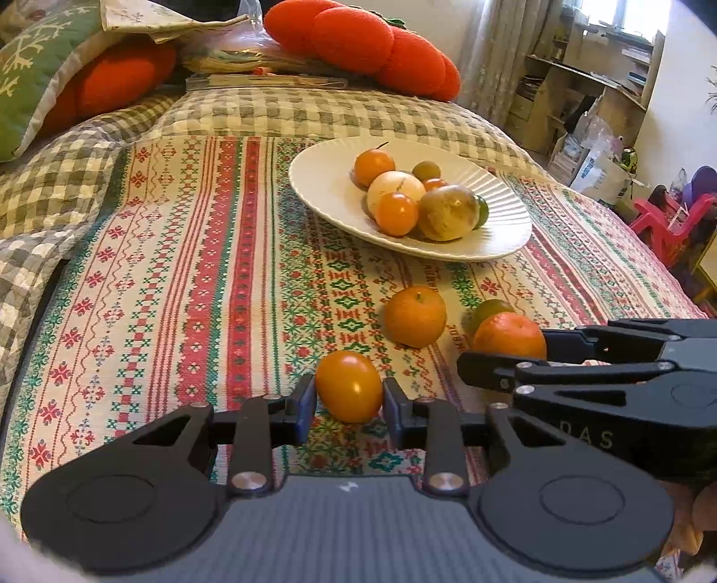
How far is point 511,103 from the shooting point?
1.85 metres

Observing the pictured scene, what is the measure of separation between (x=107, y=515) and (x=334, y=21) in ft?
1.76

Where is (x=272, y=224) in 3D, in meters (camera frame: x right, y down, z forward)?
(-0.065, -0.071, 0.275)

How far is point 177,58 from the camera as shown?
0.42 m

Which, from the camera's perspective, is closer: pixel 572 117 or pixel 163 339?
pixel 163 339

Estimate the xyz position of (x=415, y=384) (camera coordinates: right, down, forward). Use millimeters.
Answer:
(38, 44, 185)

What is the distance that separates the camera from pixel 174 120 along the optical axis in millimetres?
296

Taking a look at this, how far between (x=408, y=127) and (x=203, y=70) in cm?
38.5

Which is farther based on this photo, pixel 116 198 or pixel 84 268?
pixel 116 198

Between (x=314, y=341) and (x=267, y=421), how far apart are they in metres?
0.11

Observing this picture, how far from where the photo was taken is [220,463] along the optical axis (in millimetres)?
138

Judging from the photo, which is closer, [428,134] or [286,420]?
[286,420]

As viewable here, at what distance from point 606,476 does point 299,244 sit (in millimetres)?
242

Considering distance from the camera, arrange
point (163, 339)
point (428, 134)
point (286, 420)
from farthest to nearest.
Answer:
point (428, 134)
point (163, 339)
point (286, 420)

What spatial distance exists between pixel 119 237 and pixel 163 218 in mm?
46

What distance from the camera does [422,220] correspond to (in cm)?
23.4

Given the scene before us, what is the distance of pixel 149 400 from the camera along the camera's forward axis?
15.4cm

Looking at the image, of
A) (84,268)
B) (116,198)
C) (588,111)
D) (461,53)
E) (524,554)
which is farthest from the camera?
(461,53)

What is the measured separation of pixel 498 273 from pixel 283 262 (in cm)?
17.3

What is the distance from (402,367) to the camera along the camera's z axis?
192mm

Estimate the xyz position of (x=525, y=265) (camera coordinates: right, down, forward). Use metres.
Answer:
(0.168, -0.039, 0.282)

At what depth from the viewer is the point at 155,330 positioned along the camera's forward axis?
186 mm

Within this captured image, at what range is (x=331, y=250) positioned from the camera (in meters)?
0.25
